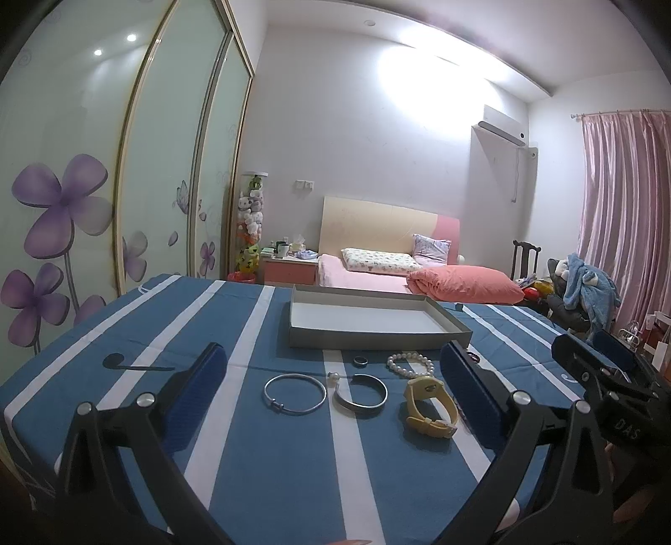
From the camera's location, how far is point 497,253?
2703 mm

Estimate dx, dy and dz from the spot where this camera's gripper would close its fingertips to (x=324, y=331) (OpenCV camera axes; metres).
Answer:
(-0.015, 0.050, 0.239)

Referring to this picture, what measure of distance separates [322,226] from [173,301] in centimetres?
197.9

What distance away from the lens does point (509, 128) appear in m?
2.19

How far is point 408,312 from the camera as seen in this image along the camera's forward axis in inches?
22.42

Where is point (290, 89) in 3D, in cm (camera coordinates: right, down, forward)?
(-43.9, -181.2, 203.4)

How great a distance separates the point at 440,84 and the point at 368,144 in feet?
4.09

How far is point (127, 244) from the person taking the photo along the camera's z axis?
2.668 ft

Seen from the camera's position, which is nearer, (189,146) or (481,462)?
(481,462)

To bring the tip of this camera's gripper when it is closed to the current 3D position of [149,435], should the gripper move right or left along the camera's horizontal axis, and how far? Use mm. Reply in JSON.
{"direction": "left", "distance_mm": 49}

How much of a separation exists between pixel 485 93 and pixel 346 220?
2.49 m

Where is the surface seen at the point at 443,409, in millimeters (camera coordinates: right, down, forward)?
(132, 167, 263)

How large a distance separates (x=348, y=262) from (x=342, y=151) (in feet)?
3.56

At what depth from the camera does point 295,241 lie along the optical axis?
236.5 centimetres

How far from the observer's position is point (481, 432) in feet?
0.21

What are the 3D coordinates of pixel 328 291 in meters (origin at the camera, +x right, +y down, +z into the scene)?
(-0.015, 0.039, 0.567)

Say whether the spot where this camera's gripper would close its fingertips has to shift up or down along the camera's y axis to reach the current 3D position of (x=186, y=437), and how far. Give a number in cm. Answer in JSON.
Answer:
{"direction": "down", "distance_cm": 2.0}

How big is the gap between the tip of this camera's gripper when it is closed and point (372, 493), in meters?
0.15

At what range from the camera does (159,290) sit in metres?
0.48

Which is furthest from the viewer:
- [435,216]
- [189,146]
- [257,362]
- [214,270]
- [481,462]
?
[435,216]

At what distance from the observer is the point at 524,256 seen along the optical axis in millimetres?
2257

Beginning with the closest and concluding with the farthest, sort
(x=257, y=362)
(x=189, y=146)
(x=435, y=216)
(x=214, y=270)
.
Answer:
(x=257, y=362) < (x=189, y=146) < (x=214, y=270) < (x=435, y=216)

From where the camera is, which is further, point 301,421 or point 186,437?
point 301,421

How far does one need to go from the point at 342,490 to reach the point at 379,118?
8.893 ft

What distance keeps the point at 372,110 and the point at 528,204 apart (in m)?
2.28

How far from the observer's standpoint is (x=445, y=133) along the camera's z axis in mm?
2303

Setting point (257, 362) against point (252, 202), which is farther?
point (252, 202)
